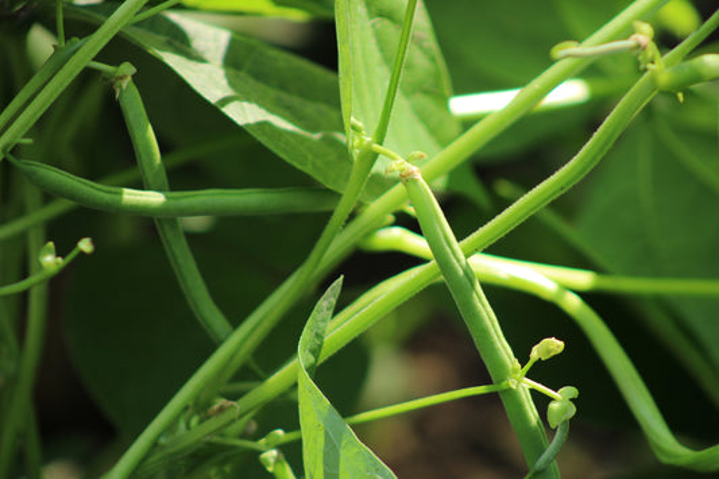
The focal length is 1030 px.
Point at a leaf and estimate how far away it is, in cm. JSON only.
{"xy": [252, 89], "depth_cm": 34.1}
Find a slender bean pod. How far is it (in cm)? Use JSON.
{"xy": [174, 199], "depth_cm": 29.6}
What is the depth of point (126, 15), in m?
0.294
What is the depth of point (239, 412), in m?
0.296
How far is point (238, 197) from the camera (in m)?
0.305
